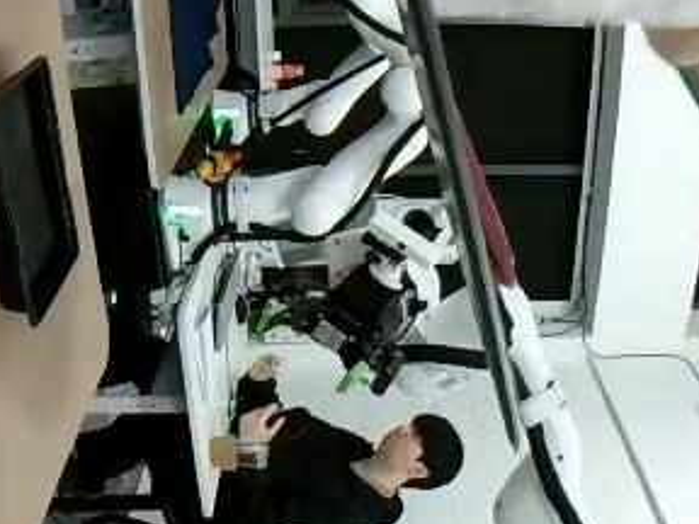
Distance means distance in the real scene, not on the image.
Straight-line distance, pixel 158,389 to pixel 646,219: 3.57 metres.
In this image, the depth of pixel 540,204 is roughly 5.09 metres.
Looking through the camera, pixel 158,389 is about 2.12 metres away.
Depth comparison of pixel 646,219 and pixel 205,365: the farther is pixel 646,219.
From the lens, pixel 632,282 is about 5.08 metres away.
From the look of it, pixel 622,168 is 4.75 metres from the camera.
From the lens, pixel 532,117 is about 4.85 metres away.
